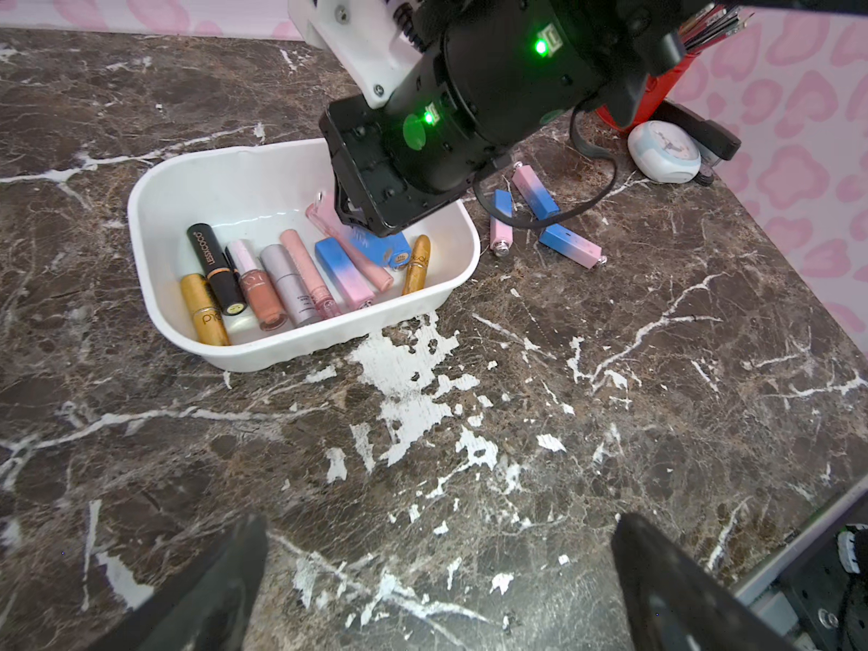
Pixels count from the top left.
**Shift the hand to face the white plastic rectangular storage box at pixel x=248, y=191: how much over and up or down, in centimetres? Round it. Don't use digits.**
left: seventeen centimetres; up: four centimetres

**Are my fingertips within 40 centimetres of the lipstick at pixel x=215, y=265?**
yes

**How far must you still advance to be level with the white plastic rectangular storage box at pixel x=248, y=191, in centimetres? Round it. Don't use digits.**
twenty-seven centimetres

